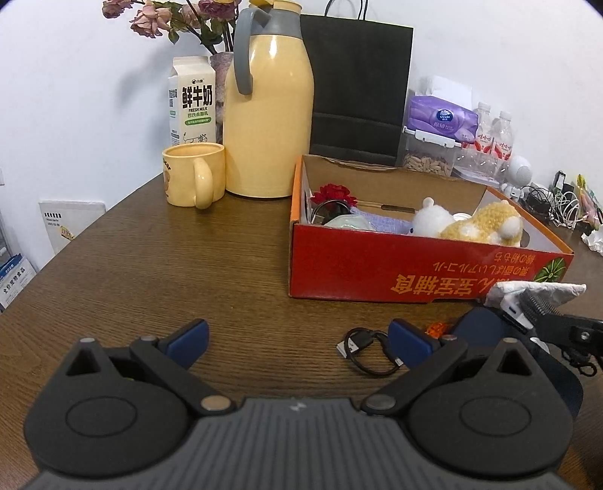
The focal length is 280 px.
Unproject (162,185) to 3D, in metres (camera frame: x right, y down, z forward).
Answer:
(-0.245, -0.119, 0.456)

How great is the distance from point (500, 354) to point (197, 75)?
0.53 meters

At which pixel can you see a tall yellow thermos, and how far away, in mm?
(268, 112), 352 mm

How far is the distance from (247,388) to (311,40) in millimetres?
540

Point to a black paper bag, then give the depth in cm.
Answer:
(358, 87), 44.5 cm

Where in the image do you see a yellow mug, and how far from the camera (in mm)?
[194,175], 352 mm

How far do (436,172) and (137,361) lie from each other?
0.55 m

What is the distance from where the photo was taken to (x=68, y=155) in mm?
659

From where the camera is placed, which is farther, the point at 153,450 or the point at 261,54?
the point at 261,54

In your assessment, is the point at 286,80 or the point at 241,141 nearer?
the point at 286,80

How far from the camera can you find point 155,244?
298mm

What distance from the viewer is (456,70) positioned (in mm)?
471

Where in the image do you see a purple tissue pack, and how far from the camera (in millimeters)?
[439,118], 426 millimeters

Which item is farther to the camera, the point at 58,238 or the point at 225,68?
the point at 58,238

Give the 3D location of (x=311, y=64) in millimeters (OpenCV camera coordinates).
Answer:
(23, -345, 435)

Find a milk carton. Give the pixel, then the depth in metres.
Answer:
(193, 101), 0.420 metres

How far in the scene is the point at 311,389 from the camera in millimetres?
168

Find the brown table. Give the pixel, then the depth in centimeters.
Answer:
(150,271), 25.6 centimeters

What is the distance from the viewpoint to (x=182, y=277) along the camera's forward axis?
25.3 cm

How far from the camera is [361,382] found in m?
0.17

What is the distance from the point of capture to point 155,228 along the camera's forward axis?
1.078 ft

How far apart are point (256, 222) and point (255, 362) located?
0.21m

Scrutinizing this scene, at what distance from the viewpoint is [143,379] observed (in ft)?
0.26
